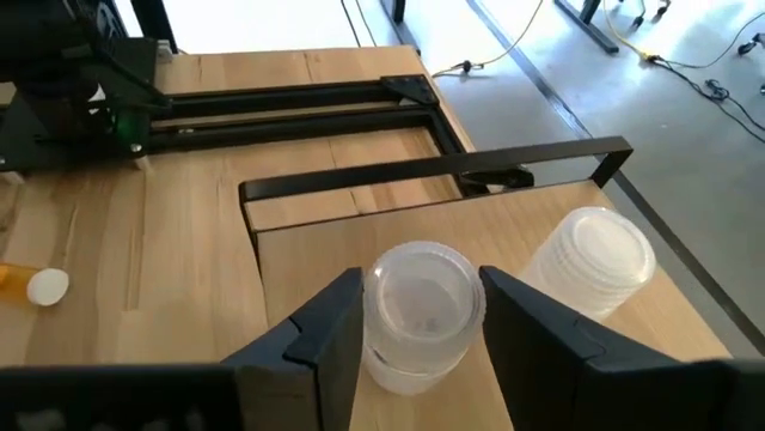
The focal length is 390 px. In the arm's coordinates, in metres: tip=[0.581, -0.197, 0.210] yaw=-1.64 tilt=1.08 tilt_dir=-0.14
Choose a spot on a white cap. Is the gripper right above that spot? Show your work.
White cap: pixel (46, 286)
Going straight down, the gripper lands at: (428, 281)
Gap right in the picture: about -0.246 m
Gap up in the picture: about 0.088 m
Picture right, in the arm's axes = (cos(yaw), sin(yaw)) = (cos(-1.64), sin(-1.64)) = (-0.069, -0.998)
Picture up, in the arm's axes = (-sin(yaw), cos(yaw)) = (0.998, -0.069)
Move = gap right * picture right + gap up * picture up = -0.246 * (-0.069, -0.998) + 0.088 * (0.998, -0.069) = (0.105, 0.239) m
Goal = tip + move = (0.581, -0.197) + (0.105, 0.239) = (0.686, 0.042) m
Length of the move = sqrt(0.105^2 + 0.239^2) = 0.261 m
Lined up (within 0.02 m)? 0.261 >= 0.02, so no
